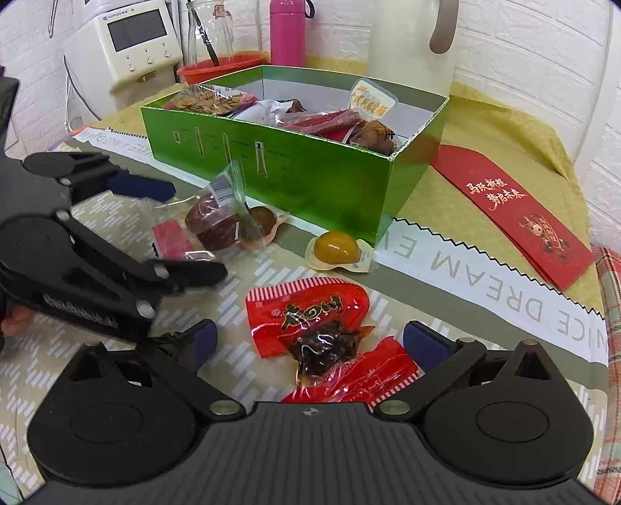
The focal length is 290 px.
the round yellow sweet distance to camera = 18.0 cm
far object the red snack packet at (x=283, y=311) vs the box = the box
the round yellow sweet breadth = 2.9 cm
